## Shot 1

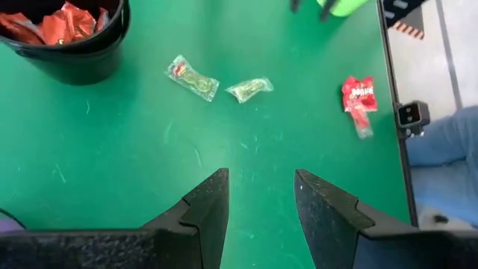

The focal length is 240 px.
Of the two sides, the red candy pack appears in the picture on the right.
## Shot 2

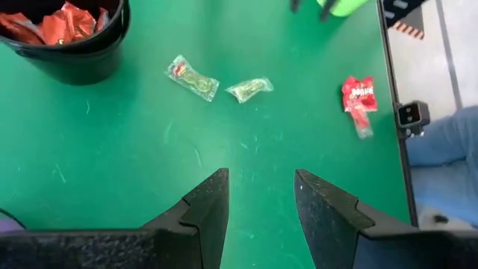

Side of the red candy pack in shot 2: right.
